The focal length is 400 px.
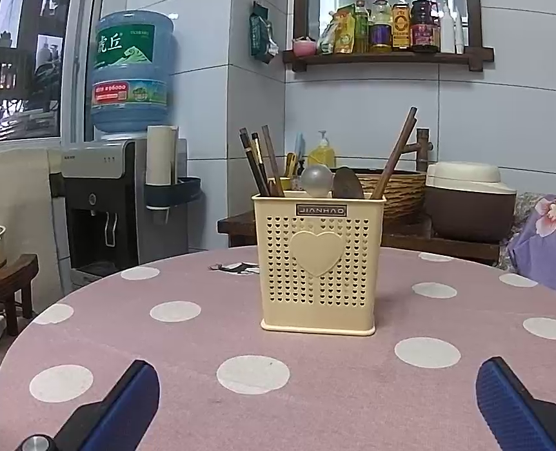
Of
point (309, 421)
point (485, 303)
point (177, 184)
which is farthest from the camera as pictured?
point (177, 184)

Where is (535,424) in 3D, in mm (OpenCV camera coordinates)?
(56, 43, 65)

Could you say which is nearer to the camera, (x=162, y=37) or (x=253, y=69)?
(x=162, y=37)

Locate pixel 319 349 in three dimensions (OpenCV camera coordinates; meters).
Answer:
(0.043, 0.131, 0.404)

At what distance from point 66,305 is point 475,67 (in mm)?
1340

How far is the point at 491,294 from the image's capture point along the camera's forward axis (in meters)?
0.529

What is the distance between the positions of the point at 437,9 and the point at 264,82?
0.668 metres

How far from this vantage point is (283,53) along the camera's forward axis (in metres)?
1.450

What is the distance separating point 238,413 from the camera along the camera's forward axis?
0.297 m

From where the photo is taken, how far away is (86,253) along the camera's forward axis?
3.919ft

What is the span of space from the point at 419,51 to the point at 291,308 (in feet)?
3.601

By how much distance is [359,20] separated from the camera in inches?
49.63

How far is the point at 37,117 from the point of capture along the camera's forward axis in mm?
1143

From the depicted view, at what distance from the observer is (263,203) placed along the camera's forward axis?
423 mm

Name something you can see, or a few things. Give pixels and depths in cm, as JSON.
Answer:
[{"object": "rice cooker", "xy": [466, 201], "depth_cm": 84.2}]

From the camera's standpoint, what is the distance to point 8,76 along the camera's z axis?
1.027 m

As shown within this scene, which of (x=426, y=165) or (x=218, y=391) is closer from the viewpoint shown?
(x=218, y=391)

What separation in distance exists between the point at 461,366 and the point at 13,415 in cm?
42.8
